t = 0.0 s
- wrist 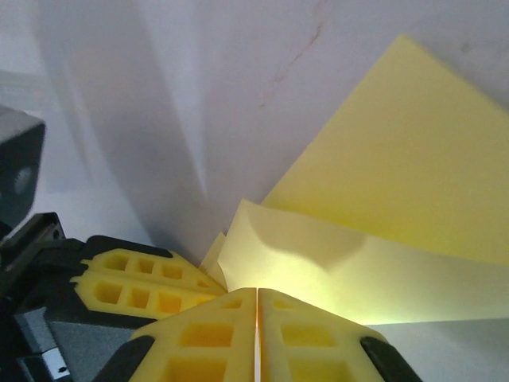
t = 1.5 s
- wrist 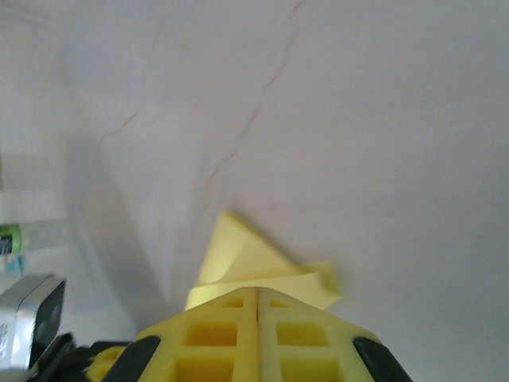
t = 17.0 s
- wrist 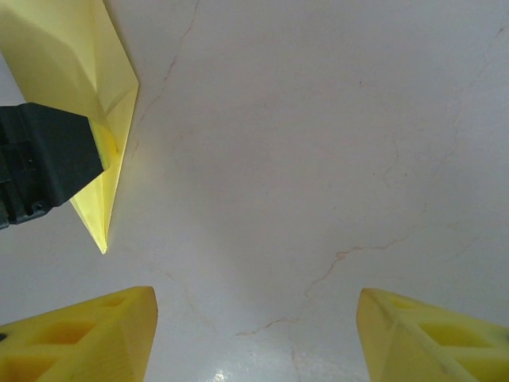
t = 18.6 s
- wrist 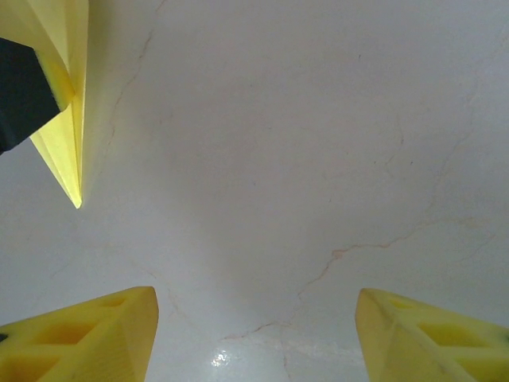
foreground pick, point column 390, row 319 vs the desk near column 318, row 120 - point column 390, row 319
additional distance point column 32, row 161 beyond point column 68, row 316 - 189 mm
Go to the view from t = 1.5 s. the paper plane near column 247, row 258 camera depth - 177 mm
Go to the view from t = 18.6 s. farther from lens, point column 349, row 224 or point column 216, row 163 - point column 216, row 163
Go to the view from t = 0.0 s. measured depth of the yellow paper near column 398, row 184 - 94 mm
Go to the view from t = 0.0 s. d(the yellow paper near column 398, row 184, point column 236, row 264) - 75 mm
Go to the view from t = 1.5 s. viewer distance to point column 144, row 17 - 240 mm
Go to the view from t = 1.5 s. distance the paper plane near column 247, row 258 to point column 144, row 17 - 200 mm
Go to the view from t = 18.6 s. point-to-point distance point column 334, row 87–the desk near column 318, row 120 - 16 mm
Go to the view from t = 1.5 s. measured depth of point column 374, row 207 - 133 mm
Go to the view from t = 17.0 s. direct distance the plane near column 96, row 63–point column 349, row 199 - 231 mm
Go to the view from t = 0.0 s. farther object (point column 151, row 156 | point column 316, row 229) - point column 151, row 156
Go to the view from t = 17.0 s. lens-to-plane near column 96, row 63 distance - 256 mm
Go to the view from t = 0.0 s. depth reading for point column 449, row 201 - 86 mm
